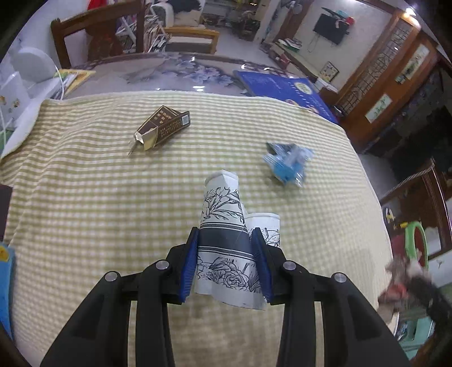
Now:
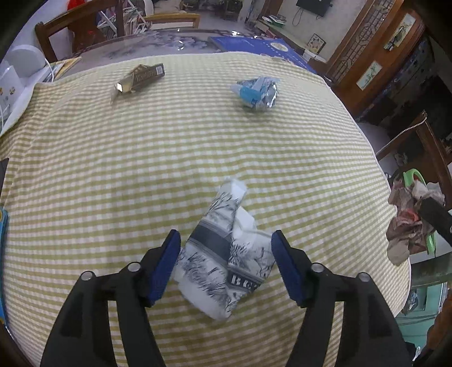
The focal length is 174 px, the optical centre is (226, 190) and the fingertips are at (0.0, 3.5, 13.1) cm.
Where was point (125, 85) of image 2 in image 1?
[147, 140]
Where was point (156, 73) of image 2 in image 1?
[182, 124]
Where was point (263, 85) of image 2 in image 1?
[297, 161]
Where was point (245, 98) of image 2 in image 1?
[277, 173]
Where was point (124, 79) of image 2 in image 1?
[147, 132]
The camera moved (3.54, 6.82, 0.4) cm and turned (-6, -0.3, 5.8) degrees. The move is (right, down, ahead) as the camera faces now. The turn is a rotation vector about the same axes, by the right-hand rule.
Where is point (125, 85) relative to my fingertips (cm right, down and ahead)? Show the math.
In image 1: (147, 140)
Lens distortion: too large to triangulate
Depth: about 15.9 cm
Right of the camera: about -12.5 cm
Down from the camera: about -13.1 cm
Offset = (right, down, depth) - fingertips = (-12.5, -13.1, 15.9) - (0.0, 3.5, 13.1) = (-12.5, -16.6, 2.8) cm
Would the fingertips close on that exact spot? no
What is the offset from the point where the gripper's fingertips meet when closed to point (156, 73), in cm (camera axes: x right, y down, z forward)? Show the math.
In image 1: (182, 124)
Lens distortion: too large to triangulate
Depth: about 19.5 cm
Right of the camera: about -10.1 cm
Down from the camera: about -16.9 cm
Offset = (right, down, depth) - fingertips = (-10.1, -16.9, 19.5) - (0.0, 3.5, 13.1) = (-10.1, -20.4, 6.4) cm
Would the fingertips close on that exact spot? no
